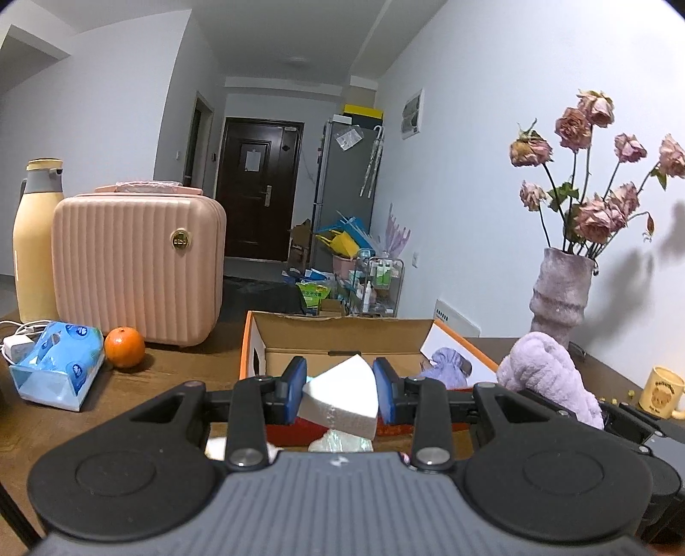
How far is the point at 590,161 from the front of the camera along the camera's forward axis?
649 millimetres

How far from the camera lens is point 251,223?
15.090 ft

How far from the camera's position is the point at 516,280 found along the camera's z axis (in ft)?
3.397

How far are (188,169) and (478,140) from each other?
3.258 m

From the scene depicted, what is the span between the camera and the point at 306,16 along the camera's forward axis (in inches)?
83.43

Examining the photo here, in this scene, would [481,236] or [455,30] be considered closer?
[481,236]

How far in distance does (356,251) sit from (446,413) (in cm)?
250.7

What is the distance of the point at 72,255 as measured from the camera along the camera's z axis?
372 millimetres

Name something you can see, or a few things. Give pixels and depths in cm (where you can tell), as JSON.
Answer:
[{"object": "open orange cardboard box", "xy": [253, 347]}, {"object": "pink ribbed case", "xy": [137, 265], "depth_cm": 40.3}, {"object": "yellow mug", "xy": [659, 391]}, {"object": "lilac cloth", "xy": [450, 368], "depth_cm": 42.7}, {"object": "white foam wedge", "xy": [343, 400], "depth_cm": 13.1}]

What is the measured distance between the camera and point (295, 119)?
424.0 centimetres

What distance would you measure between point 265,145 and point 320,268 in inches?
95.79

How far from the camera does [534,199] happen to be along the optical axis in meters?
0.570

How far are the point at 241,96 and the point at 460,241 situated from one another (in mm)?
4151

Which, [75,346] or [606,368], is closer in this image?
[75,346]

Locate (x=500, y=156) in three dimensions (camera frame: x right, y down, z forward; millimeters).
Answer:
(657, -531, 1124)

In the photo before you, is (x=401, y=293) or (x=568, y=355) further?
(x=401, y=293)

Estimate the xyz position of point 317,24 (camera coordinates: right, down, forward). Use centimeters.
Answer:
(-21.9, -244.5, 224.3)

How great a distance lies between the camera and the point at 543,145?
1.182 ft
